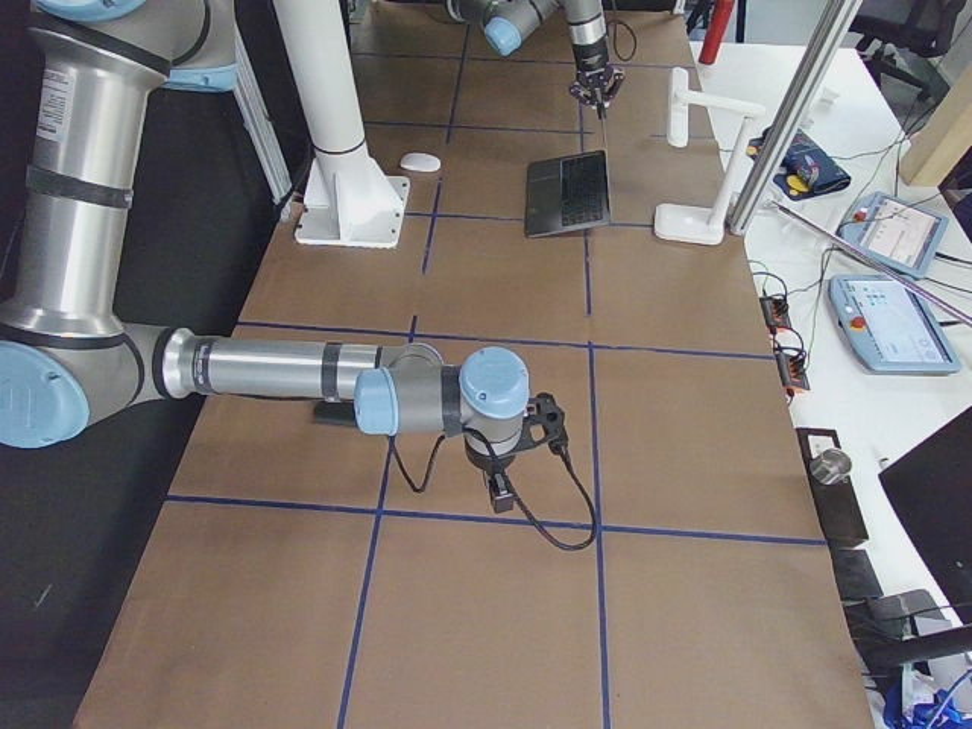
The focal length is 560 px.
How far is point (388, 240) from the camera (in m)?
1.407
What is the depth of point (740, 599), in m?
0.938
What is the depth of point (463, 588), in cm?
95.0
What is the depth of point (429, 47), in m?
1.980
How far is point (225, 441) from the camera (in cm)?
110.9
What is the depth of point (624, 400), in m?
1.159
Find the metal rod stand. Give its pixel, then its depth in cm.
(956, 309), 138.7 cm
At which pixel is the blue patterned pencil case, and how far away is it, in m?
(808, 170), 1.714 m
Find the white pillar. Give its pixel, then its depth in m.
(313, 32), 1.057 m
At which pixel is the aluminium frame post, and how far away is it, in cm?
(833, 26), 102.0 cm
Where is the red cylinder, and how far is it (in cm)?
(714, 40), 205.7 cm
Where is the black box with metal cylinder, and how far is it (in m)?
(828, 465), 1.085 m
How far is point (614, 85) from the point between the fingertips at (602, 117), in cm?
9.3
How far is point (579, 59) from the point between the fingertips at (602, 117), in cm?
16.8
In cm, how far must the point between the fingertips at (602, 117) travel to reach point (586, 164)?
20.5
